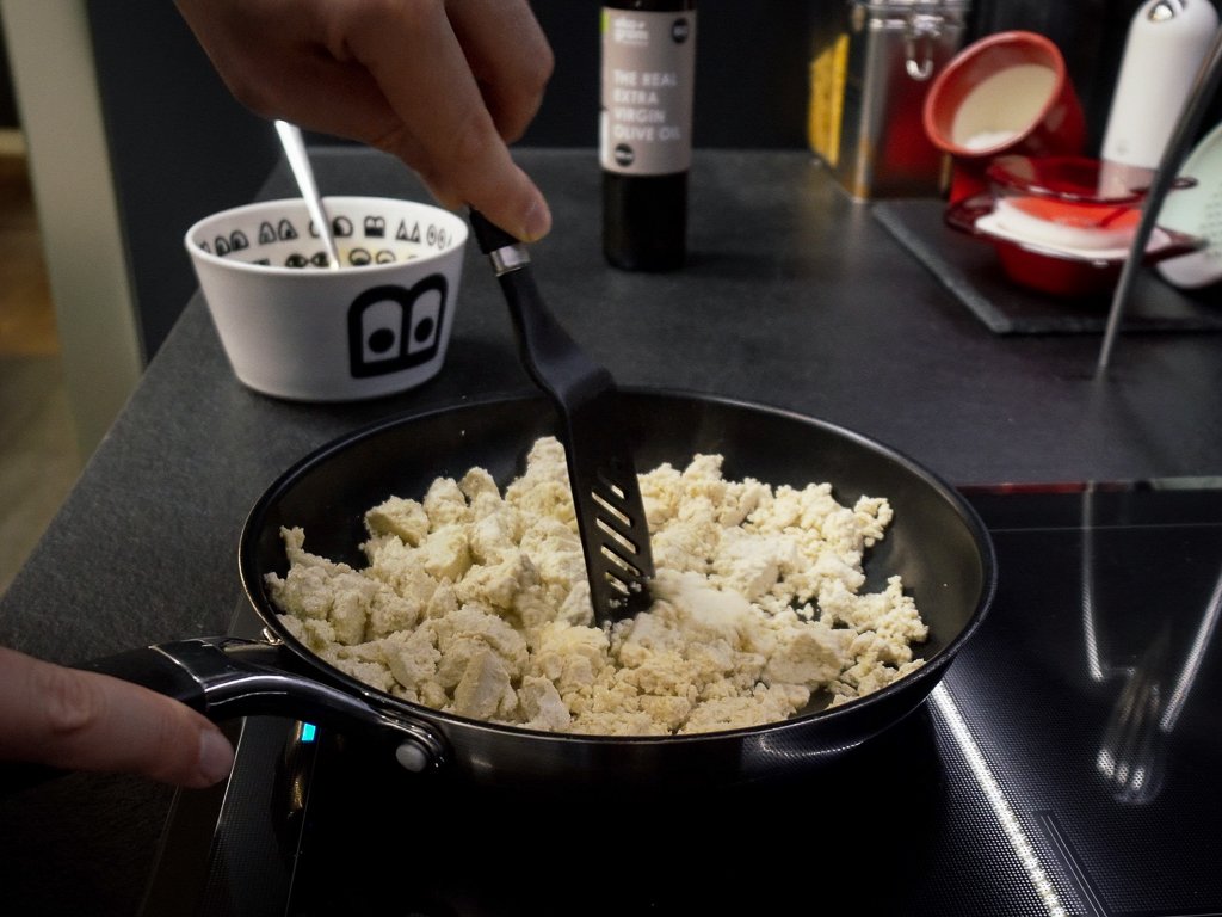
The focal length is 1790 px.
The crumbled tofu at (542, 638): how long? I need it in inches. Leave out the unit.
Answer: 9.9
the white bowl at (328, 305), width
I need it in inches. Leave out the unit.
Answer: 5.0
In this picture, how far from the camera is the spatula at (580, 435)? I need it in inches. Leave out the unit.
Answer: 27.9
